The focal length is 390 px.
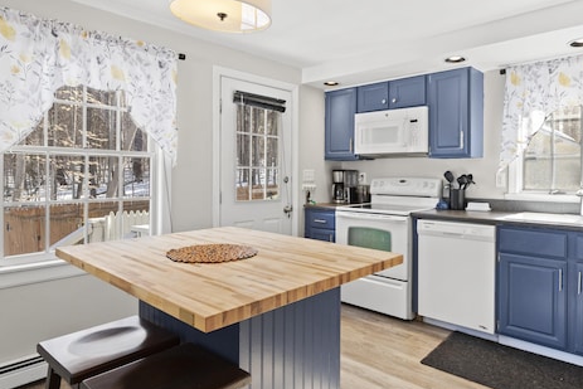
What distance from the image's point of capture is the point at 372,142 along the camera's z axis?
146 inches

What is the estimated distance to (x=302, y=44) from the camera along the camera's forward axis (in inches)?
128

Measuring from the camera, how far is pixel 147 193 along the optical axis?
3.02 m

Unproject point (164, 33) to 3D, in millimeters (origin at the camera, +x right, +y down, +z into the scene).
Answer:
(-934, -1207, 2961)

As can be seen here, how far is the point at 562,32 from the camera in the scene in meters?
2.24

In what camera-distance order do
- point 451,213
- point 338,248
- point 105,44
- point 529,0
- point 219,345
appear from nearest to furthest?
point 219,345
point 338,248
point 529,0
point 105,44
point 451,213

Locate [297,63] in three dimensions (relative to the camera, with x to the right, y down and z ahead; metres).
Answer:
(0.07, -1.30, 3.80)

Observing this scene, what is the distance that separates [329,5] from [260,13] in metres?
1.01

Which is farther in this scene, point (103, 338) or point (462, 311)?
point (462, 311)

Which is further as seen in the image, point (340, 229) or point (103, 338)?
point (340, 229)

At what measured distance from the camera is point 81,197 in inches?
107

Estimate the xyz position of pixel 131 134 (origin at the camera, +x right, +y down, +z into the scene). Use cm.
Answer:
(-113, -44, 291)

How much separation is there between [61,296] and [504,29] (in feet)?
11.1

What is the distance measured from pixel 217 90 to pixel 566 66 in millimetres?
2724

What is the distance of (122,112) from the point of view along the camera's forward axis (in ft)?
9.39

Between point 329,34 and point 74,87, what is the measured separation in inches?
71.5

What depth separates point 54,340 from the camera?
162cm

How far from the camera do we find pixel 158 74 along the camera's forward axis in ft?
9.40

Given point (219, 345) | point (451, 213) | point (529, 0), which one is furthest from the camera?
point (451, 213)

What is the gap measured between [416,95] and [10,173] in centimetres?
302

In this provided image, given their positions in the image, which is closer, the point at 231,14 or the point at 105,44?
the point at 231,14

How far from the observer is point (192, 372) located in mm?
1313

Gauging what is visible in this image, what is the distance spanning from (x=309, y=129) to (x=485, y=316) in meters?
2.41
